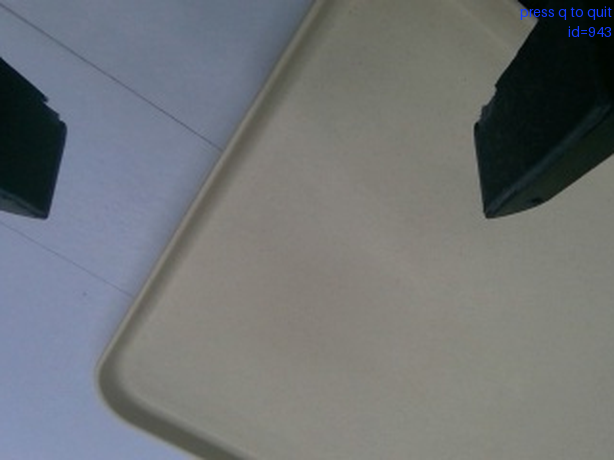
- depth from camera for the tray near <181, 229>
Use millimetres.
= 192
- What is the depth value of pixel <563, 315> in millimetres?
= 205
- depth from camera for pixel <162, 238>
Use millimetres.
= 202
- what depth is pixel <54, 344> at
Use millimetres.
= 228
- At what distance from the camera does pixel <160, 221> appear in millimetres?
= 199
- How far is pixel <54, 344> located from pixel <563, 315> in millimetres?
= 267
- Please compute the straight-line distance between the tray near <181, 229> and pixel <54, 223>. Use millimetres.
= 66
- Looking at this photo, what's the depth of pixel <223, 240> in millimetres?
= 200
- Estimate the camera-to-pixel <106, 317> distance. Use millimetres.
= 220
